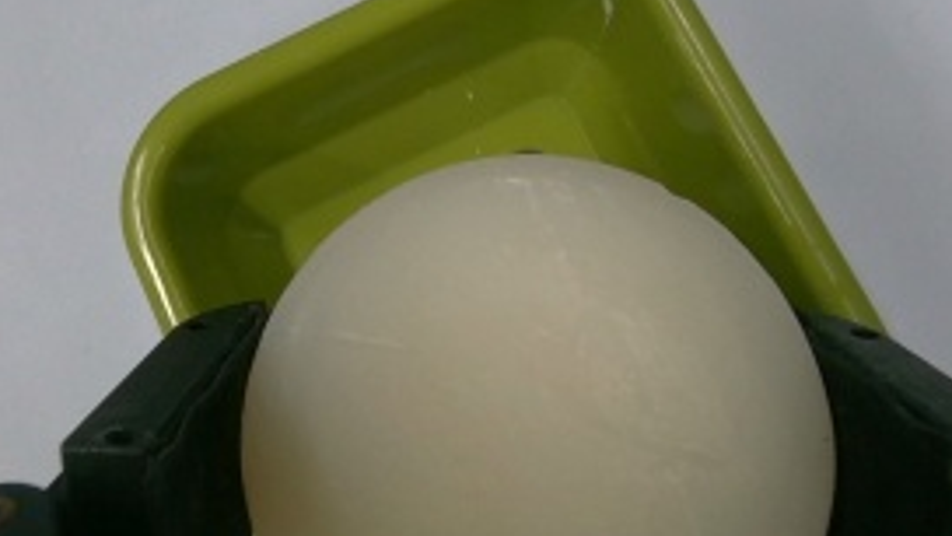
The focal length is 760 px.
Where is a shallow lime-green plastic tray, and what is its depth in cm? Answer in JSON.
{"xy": [540, 47], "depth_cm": 13.2}
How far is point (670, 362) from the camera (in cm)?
7.2
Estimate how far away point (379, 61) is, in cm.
12.2
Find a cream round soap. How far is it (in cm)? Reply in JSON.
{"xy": [540, 460], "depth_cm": 7.2}
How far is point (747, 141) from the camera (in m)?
0.109
